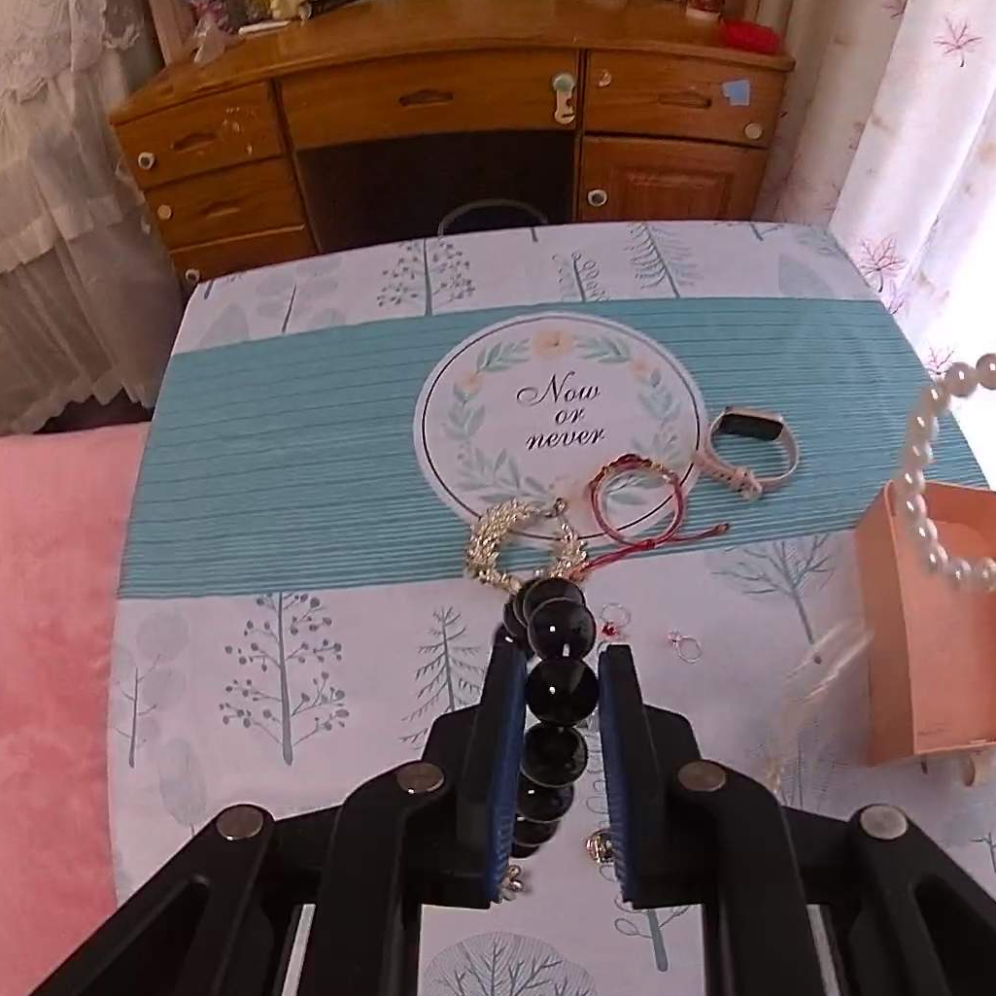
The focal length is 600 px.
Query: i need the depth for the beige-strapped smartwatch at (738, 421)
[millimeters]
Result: 398
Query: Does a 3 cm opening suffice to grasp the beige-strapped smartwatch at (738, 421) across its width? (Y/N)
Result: N
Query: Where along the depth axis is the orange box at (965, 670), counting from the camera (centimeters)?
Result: 31.8
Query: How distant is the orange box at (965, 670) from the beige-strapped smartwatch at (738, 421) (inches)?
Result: 9.3
